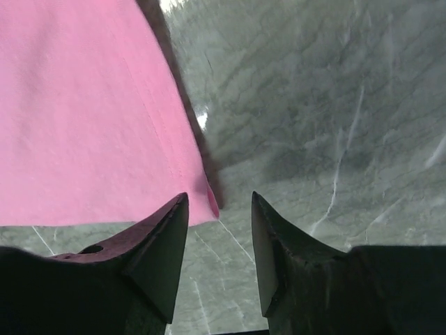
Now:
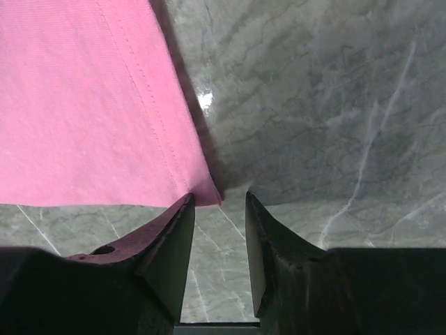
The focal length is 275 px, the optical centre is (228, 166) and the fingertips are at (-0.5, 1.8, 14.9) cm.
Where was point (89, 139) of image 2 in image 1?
[108, 164]
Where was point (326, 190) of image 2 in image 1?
[308, 200]
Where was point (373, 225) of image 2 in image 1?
[349, 228]
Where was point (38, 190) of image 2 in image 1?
[56, 211]
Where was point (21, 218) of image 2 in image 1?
[35, 239]
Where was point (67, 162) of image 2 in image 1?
[86, 185]
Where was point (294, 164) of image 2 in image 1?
[281, 180]
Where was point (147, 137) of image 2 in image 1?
[158, 160]
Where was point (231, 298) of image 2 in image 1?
[231, 307]
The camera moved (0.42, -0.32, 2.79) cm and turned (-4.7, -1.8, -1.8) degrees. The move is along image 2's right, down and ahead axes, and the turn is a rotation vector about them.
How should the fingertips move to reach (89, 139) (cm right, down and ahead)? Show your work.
Same point in image 1: (108, 164)
Lens distortion: small
With the camera's turn undone = (108, 164) rotated by (4.7, 1.8, 1.8) degrees = (118, 138)
Disparity in x = 118 - 89 = 29 px
Pixels from centre = 118 - 228 = -110 px
Depth = (focal length × move right - pixels from centre × move ahead) / disparity = (275 × 0.42 - (-110) × 2.79) / 29 = (115.5 - (-306.9)) / 29 = 422.4 / 29 = 14.6 cm
Right of the camera = (x - centre x) × depth / focal length = (89 - 228) × 14.6 / 275 = -7.4 cm
Down from the camera = (y - centre y) × depth / focal length = (139 - 166) × 14.6 / 275 = -1.4 cm
From the fingertips = (right, down, depth) - fingertips = (-7.4, -1.4, 14.6) - (-0.5, 1.8, 14.9) = (-6.9, -3.2, -0.3) cm
Between the fingers? no
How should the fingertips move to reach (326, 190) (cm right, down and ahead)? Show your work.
Same point in image 1: (308, 200)
Lens distortion: small
With the camera's turn undone = (308, 200) rotated by (4.7, 1.8, 1.8) degrees = (316, 180)
Disparity in x = 316 - 326 = -10 px
Pixels from centre = 316 - 228 = 88 px
Depth = (focal length × move right - pixels from centre × move ahead) / disparity = (275 × 0.42 - 88 × 2.79) / (-10) = (115.5 - 245.52) / (-10) = -130.02 / (-10) = 13.0 cm
Right of the camera = (x - centre x) × depth / focal length = (326 - 228) × 13.0 / 275 = 4.6 cm
Down from the camera = (y - centre y) × depth / focal length = (190 - 166) × 13.0 / 275 = 1.1 cm
From the fingertips = (right, down, depth) - fingertips = (4.6, 1.1, 13.0) - (-0.5, 1.8, 14.9) = (5.1, -0.7, -1.9) cm
Between the fingers? no
